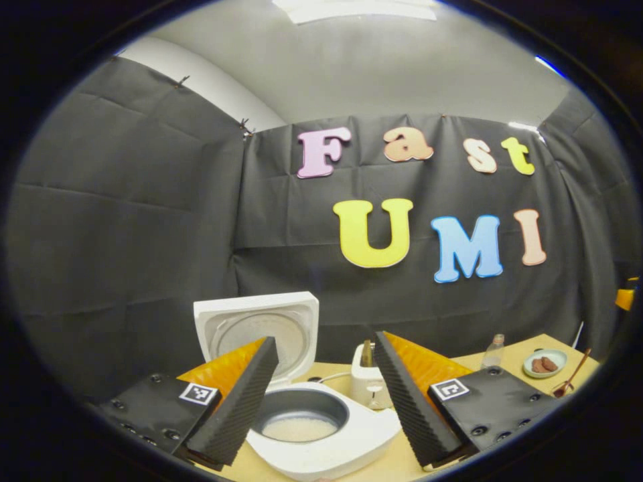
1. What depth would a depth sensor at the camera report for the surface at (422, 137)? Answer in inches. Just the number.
35.0
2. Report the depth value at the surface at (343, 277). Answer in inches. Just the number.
34.4
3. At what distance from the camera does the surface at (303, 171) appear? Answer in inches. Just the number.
40.3
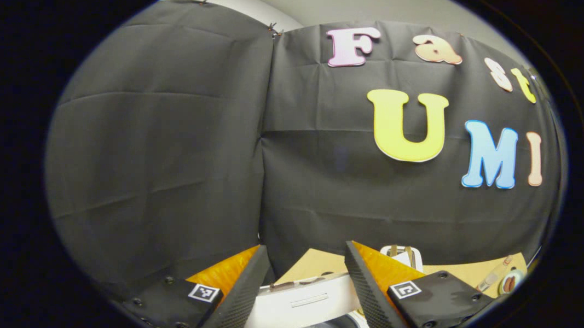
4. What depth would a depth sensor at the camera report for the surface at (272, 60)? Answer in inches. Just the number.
34.8
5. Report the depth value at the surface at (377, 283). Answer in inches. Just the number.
2.7
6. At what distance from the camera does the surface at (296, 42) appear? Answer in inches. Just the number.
31.6
